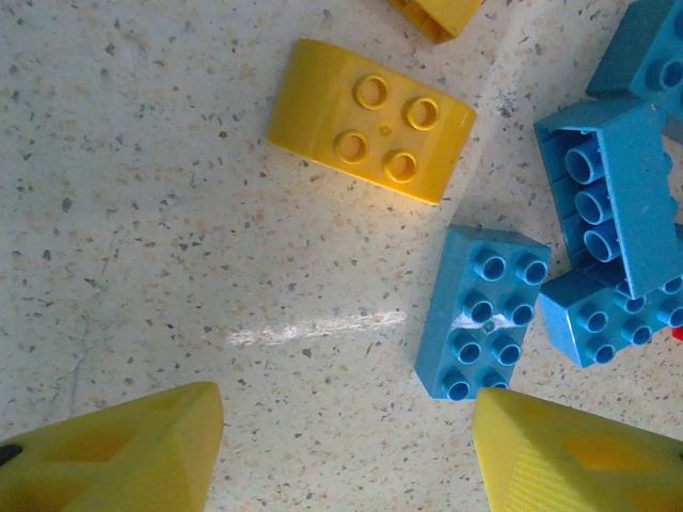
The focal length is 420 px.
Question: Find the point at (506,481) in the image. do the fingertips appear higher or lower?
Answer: higher

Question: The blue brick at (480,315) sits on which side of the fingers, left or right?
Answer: right

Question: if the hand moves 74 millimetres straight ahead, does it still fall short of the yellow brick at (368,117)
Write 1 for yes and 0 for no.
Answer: 0

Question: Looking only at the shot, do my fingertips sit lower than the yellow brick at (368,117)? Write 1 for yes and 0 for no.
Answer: 1

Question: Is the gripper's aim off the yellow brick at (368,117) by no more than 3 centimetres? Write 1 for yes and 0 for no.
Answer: 0

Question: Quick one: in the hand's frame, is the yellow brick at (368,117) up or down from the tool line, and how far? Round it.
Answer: 5 centimetres up

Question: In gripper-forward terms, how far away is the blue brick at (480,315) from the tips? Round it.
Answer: about 5 centimetres

